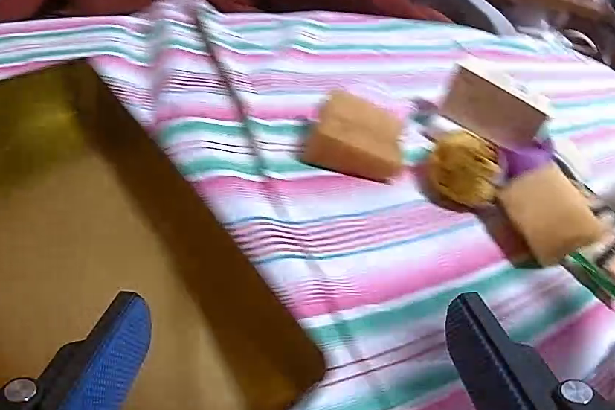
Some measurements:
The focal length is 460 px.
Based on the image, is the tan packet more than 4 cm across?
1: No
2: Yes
2: Yes
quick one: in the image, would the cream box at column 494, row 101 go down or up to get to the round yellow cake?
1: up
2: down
2: down
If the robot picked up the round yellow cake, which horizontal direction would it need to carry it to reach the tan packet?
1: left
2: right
1: left
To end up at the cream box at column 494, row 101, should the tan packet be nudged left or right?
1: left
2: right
2: right
